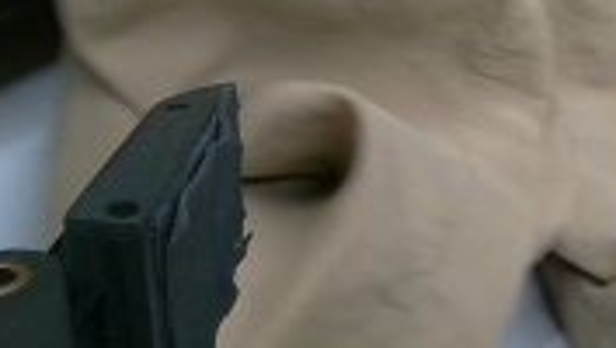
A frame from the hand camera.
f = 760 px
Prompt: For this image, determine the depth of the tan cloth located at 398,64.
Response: 200 mm

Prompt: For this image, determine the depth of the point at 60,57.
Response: 223 mm

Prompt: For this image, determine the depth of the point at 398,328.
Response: 159 mm

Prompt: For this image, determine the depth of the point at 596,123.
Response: 229 mm

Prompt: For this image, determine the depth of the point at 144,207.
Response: 74 mm

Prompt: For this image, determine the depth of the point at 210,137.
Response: 93 mm

